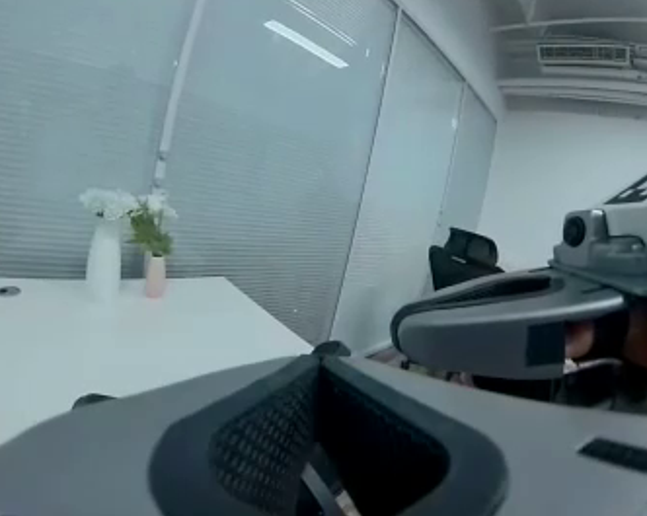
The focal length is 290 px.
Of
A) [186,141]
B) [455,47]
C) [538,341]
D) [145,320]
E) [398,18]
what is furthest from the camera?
[455,47]

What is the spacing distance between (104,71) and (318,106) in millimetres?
879

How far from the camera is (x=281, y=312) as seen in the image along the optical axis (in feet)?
4.810

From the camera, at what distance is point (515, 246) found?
2.723 meters

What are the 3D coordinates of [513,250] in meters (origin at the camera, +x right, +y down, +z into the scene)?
(1.953, -0.041, 2.737)

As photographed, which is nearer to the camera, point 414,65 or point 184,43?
point 184,43

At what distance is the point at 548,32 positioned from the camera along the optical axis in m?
1.938

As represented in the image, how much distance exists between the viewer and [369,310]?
1.986 m

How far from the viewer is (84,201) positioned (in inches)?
25.38

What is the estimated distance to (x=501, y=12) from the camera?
2.014 metres

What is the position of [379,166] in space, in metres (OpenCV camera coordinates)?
(0.324, -0.527, 1.626)

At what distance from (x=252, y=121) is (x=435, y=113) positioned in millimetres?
1433

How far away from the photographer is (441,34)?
1598 millimetres

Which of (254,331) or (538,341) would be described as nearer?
(538,341)

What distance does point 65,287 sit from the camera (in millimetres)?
697

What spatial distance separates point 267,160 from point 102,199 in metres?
0.674

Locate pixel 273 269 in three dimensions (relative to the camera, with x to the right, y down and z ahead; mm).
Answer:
(-230, 56, 1355)

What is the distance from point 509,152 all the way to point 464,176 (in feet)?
2.866

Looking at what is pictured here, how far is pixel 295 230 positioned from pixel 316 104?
0.601 m

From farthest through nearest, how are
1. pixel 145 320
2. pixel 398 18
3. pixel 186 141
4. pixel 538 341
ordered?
pixel 398 18 → pixel 186 141 → pixel 145 320 → pixel 538 341

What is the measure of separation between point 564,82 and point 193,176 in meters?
3.139

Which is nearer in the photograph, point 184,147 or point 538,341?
point 538,341

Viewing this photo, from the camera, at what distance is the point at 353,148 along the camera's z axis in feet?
4.779
